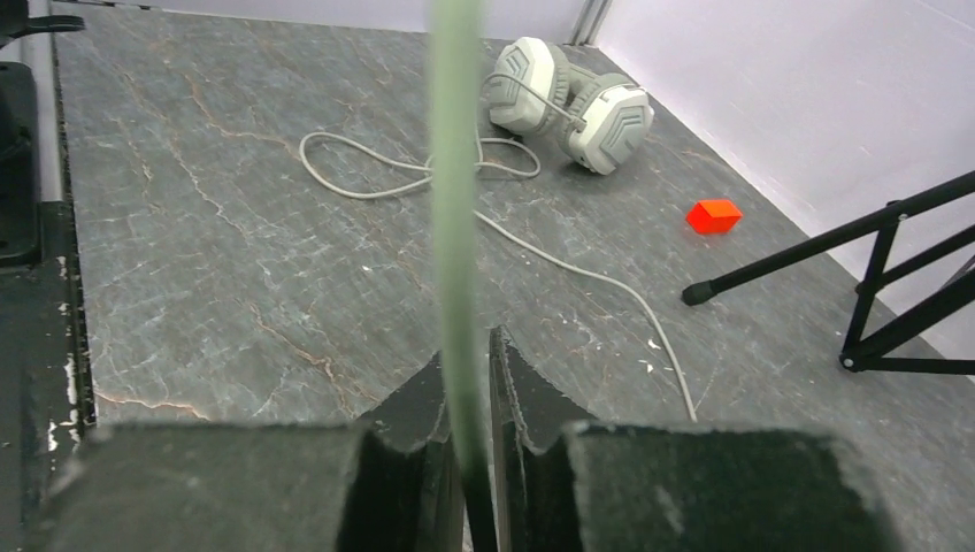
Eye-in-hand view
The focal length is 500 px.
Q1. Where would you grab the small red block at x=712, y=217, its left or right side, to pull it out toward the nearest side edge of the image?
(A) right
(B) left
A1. (A)

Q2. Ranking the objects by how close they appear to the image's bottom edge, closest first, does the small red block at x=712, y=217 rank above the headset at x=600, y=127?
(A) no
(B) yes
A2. (B)

